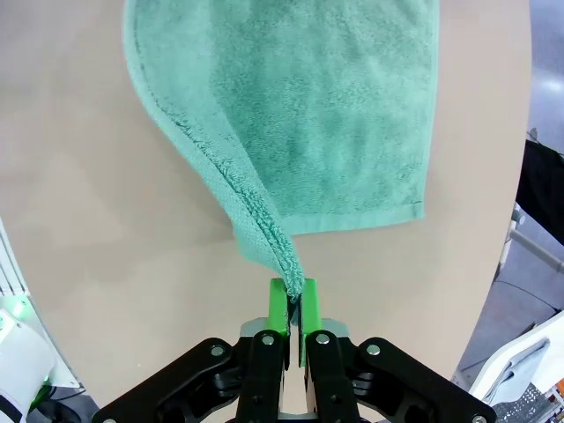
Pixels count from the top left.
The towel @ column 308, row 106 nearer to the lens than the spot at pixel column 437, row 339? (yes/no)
yes

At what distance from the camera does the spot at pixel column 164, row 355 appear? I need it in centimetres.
32.5 centimetres

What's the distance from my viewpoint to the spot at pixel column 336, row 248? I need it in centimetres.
30.9 centimetres

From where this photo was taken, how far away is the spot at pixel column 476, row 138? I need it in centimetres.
29.3 centimetres

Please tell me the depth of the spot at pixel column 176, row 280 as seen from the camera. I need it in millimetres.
289 millimetres

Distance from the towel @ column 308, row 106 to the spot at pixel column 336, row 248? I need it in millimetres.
139 millimetres

